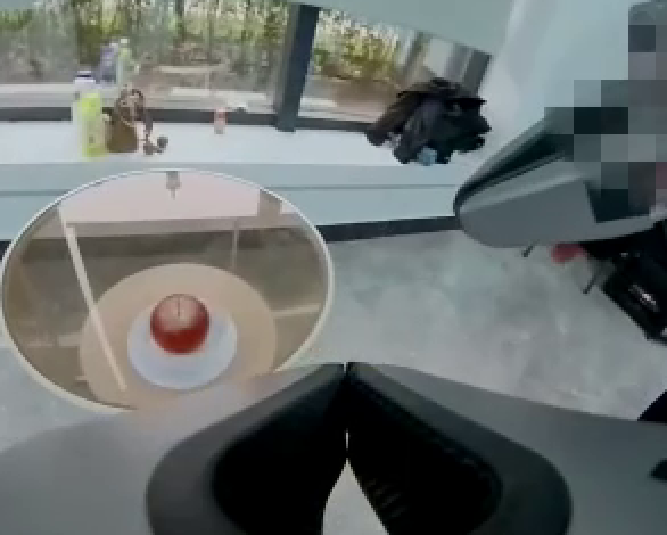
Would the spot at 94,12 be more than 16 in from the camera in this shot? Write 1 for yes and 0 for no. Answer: 1
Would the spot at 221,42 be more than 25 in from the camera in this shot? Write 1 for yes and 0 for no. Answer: 1
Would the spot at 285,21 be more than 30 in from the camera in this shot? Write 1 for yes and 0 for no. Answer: 1
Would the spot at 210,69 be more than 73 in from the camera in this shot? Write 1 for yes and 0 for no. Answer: 0
